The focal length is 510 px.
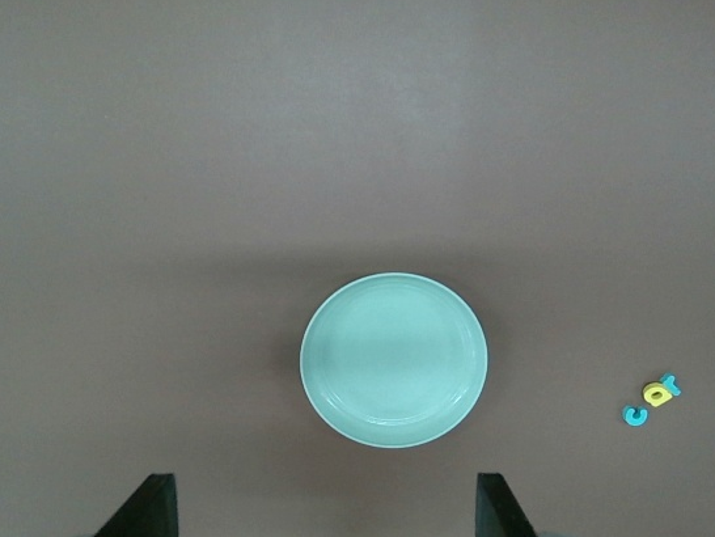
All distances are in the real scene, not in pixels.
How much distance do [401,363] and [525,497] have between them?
0.231m

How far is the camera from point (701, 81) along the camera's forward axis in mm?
498

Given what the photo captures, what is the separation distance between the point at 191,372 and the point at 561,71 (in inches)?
19.52

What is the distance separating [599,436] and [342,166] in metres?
0.423

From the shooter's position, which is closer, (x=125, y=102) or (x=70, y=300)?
(x=125, y=102)

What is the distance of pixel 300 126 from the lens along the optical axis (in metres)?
0.511

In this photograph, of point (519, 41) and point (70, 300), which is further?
point (70, 300)

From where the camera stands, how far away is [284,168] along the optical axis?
51.9 cm

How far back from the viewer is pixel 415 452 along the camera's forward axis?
58.0cm

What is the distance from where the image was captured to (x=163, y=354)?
55.9 centimetres

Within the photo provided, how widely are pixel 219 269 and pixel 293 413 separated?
18.3 cm

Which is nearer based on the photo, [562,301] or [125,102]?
[125,102]

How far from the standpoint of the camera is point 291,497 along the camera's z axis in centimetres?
59.3

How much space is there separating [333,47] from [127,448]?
1.628 feet

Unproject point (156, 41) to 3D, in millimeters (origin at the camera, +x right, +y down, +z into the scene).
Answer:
(-193, -218, 495)

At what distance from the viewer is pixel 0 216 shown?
530mm

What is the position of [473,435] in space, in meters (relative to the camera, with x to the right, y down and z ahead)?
(0.134, 0.193, 0.576)

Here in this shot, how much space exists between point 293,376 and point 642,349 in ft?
1.272

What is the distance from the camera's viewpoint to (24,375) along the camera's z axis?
0.565 m

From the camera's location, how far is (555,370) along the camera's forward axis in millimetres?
559

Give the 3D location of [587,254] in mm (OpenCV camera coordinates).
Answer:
(242, -14, 533)
